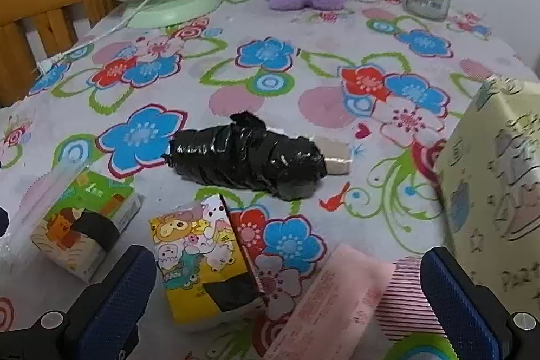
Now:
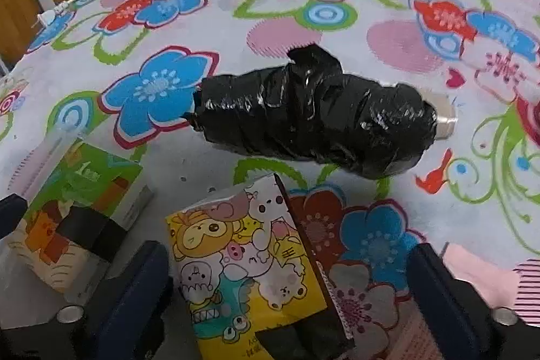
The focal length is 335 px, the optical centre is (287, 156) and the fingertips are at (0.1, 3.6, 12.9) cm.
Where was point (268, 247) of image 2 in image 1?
[213, 237]
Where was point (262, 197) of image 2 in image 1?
[211, 207]
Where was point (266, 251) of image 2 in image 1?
[211, 239]
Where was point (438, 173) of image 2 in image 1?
[337, 198]
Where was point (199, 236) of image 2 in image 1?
[170, 229]
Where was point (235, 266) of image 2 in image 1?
[192, 247]
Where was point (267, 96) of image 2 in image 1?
[217, 145]
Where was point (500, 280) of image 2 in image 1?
[378, 269]
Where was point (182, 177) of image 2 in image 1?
[158, 199]
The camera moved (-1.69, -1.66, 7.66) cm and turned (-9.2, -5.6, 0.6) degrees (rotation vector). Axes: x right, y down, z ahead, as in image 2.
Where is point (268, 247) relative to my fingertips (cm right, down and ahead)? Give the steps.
In image 1: (213, 237)
Lens distortion: small
With the camera's turn undone = (213, 237) rotated by (9.2, 5.6, -0.6) degrees = (249, 181)
Disparity in y = 181 − 247 = -66 px
Pixels from centre = 181 − 156 = 25 px
Depth = (focal length × move down − pixels from centre × move ahead) ÷ disparity = (335 × (-1.66) − 25 × 7.66) ÷ (-66) = (-556.1 − 191.5) ÷ (-66) = -747.6 ÷ (-66) = 11.3 cm
Right of the camera = (x − centre x) × depth ÷ focal length = (268 − 287) × 11.3 ÷ 335 = -0.6 cm
Down from the camera = (y − centre y) × depth ÷ focal length = (247 − 156) × 11.3 ÷ 335 = 3.1 cm
Offset = (right, down, depth) − fingertips = (-0.6, 3.1, 11.3) − (0.1, 3.6, 12.9) = (-0.7, -0.5, -1.6) cm
Between the fingers? yes
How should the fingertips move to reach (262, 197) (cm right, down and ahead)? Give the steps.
In image 1: (211, 207)
Lens distortion: small
With the camera's turn undone = (211, 207) rotated by (9.2, 5.6, -0.6) degrees = (246, 153)
Disparity in y = 153 − 197 = -44 px
Pixels from centre = 153 − 156 = -3 px
Depth = (focal length × move down − pixels from centre × move ahead) ÷ disparity = (335 × (-1.66) − (-3) × 7.66) ÷ (-44) = (-556.1 − (-22.98)) ÷ (-44) = -533.12 ÷ (-44) = 12.1 cm
Right of the camera = (x − centre x) × depth ÷ focal length = (262 − 287) × 12.1 ÷ 335 = -0.9 cm
Down from the camera = (y − centre y) × depth ÷ focal length = (197 − 156) × 12.1 ÷ 335 = 1.5 cm
Offset = (right, down, depth) − fingertips = (-0.9, 1.5, 12.1) − (0.1, 3.6, 12.9) = (-1.0, -2.1, -0.8) cm
Between the fingers? no
